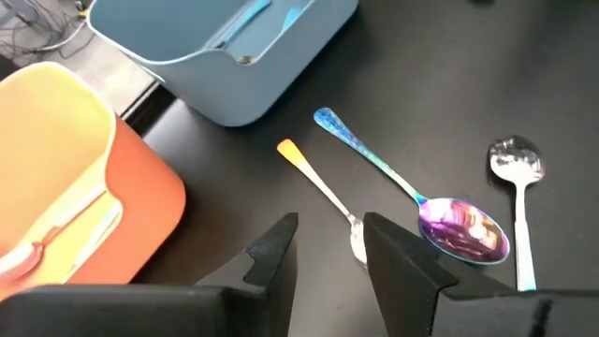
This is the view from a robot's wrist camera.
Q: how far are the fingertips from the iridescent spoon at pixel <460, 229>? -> About 14.4 centimetres
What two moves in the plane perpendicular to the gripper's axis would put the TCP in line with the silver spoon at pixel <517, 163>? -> 16.0 centimetres right and 2.0 centimetres down
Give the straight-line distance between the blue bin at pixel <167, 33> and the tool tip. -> About 35.9 centimetres
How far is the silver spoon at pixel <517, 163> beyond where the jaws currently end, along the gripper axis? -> About 13.1 centimetres
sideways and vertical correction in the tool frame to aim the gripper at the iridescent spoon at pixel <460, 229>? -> 10.0 centimetres right and 5.5 centimetres down
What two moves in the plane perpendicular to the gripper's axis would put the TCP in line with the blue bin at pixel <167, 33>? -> 17.5 centimetres left and 8.8 centimetres up
